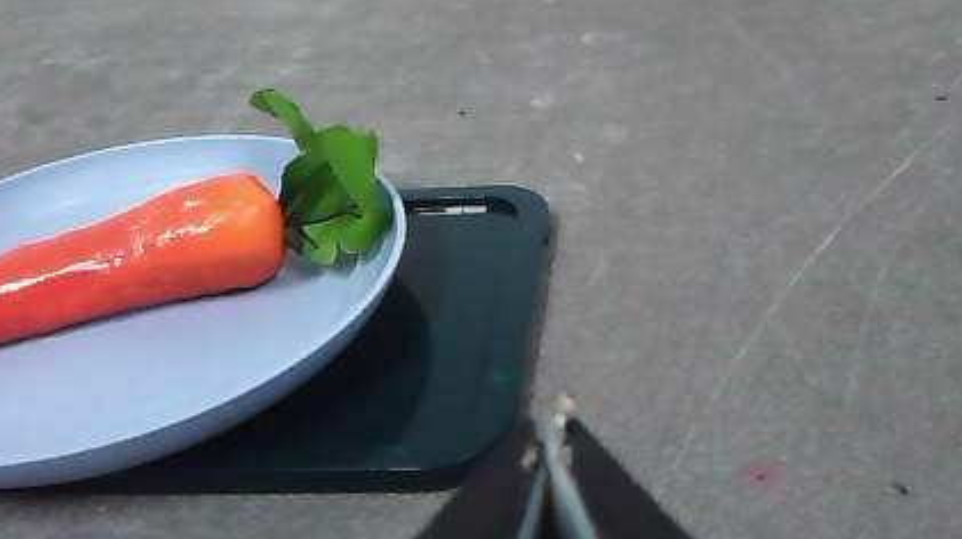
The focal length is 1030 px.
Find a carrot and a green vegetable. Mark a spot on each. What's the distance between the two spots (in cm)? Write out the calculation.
Carrot: pixel (197, 238), depth ≈ 34.8 cm
Green vegetable: pixel (334, 208), depth ≈ 37.0 cm
Difference across the image ≈ 4.3 cm
Depth difference = 37.0 − 34.8 = 2.2 cm
Straight-line distance = √(difference across the image² + depth difference²) = √(4.3² + 2.2²) = 4.8 cm
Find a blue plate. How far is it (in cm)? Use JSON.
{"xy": [122, 391], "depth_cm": 33.0}
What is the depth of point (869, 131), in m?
0.457
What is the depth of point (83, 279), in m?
0.346
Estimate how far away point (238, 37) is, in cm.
61.9
